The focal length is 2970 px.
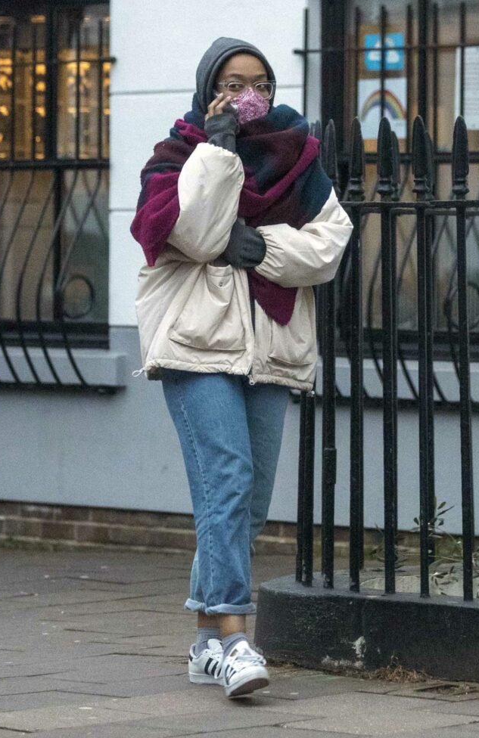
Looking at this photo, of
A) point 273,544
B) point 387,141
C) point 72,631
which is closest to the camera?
point 387,141

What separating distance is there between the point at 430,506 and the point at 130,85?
21.2 feet

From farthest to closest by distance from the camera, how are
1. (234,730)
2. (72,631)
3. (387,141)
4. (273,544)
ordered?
(273,544), (72,631), (387,141), (234,730)

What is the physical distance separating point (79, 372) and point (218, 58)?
694 centimetres

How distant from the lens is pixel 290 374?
8.84 m

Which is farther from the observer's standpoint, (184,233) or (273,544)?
(273,544)

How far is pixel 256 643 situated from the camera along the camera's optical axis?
31.6ft

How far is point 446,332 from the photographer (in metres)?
14.2

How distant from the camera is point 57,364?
15.6 meters

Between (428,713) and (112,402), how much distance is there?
7589 millimetres

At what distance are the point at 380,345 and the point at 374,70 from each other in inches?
56.0

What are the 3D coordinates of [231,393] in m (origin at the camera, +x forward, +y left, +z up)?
(8.62, 0.02, -0.07)

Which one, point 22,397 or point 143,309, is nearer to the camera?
point 143,309

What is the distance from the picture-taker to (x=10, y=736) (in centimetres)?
766

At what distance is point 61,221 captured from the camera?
16.3m

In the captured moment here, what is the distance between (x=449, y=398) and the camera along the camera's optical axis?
539 inches

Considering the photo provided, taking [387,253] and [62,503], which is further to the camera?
[62,503]

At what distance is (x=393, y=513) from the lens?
9208 millimetres

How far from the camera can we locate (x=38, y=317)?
625 inches

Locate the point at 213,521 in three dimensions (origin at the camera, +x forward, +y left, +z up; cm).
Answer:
(856, 8, -44)

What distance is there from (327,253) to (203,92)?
1.97 feet

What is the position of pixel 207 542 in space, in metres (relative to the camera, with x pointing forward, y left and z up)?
(8.58, 0.09, -0.50)

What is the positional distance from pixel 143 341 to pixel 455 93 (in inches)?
226
